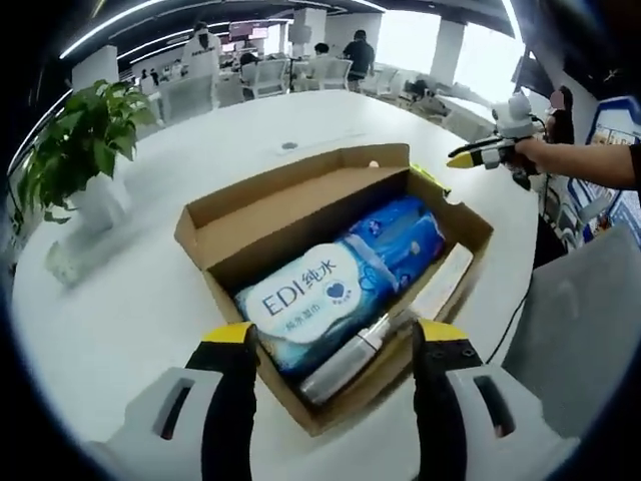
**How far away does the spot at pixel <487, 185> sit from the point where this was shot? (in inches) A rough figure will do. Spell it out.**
Eighteen inches

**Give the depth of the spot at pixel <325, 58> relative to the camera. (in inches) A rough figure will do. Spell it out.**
Eighty-one inches

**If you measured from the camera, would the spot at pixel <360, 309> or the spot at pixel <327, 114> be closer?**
The spot at pixel <360, 309>

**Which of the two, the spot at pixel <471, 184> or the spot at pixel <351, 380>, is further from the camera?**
The spot at pixel <471, 184>

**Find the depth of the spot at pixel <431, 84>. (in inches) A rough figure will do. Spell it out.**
One hundred thirty-four inches

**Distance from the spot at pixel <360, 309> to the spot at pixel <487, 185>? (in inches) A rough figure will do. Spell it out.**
Twenty-one inches

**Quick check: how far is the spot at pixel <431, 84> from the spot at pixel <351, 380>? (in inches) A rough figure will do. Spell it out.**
Two hundred three inches

